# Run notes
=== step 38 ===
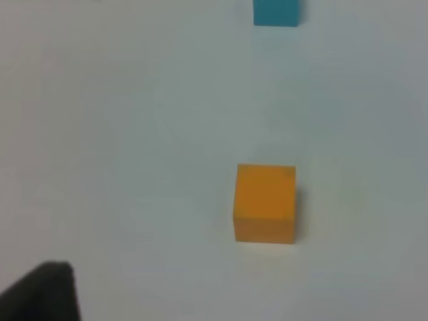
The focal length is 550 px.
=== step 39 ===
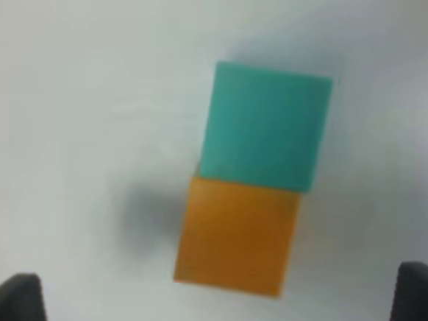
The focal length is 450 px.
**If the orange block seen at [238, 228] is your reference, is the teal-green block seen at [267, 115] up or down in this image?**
up

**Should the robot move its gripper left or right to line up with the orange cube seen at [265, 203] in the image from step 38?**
right

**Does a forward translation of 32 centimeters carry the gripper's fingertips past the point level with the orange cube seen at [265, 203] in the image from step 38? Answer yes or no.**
yes

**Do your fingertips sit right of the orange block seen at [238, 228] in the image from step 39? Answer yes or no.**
no

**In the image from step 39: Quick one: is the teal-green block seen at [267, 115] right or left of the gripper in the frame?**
right

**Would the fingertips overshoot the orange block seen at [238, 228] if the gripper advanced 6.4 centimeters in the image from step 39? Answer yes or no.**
yes

